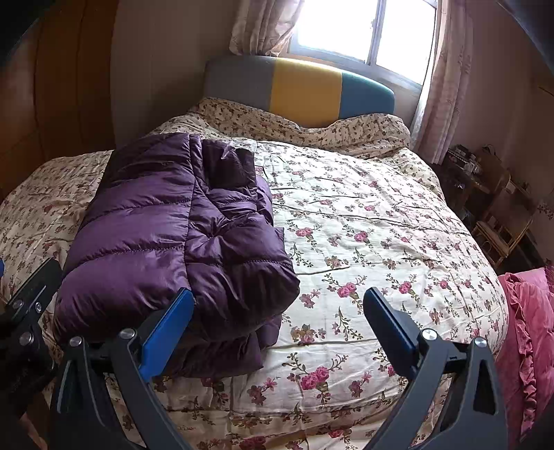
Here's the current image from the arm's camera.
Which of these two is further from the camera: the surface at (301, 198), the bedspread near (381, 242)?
the surface at (301, 198)
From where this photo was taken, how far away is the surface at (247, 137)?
~104.0 centimeters
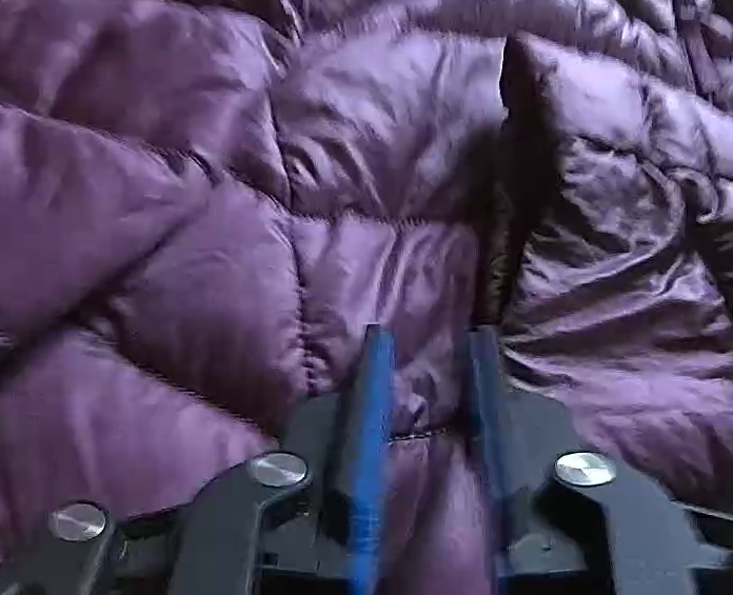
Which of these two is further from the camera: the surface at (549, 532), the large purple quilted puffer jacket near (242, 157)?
the large purple quilted puffer jacket near (242, 157)
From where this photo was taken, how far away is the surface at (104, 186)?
~12.9 centimeters
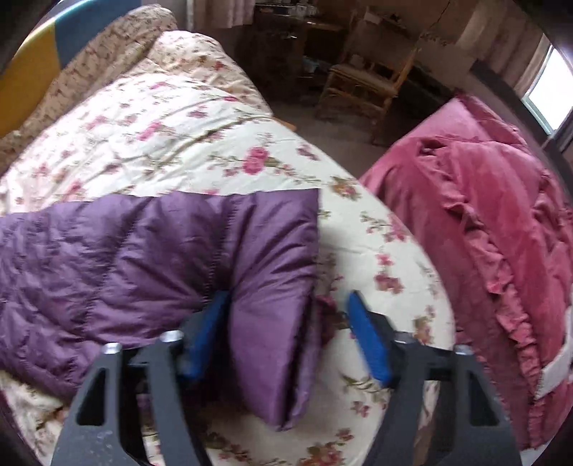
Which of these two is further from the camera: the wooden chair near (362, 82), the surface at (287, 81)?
the surface at (287, 81)
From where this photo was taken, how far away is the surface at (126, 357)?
~5.6 centimeters
